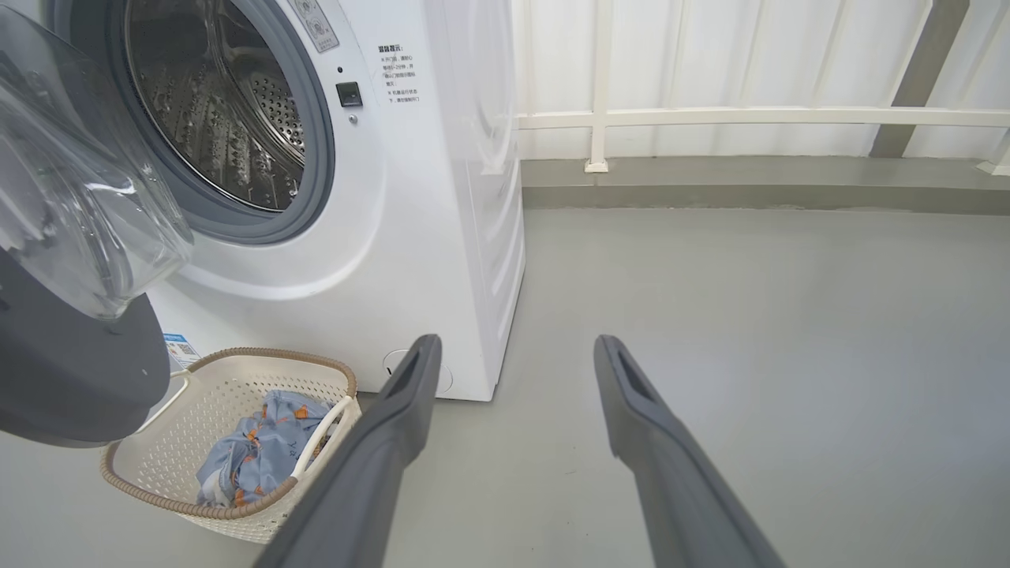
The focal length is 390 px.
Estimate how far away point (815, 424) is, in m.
0.52
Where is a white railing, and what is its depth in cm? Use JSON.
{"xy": [594, 119], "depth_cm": 109.3}
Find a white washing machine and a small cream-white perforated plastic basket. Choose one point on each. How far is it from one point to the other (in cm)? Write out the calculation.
White washing machine: at (320, 107), depth ≈ 37.3 cm
Small cream-white perforated plastic basket: at (152, 462), depth ≈ 47.9 cm
Offset across the image ≈ 48.5 cm
Depth offset = 47.9 - 37.3 = 10.6 cm
Total distance = √(offset across the image² + depth offset²) = √(48.5² + 10.6²) = 49.6 cm
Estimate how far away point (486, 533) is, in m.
0.45
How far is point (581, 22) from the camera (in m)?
1.02
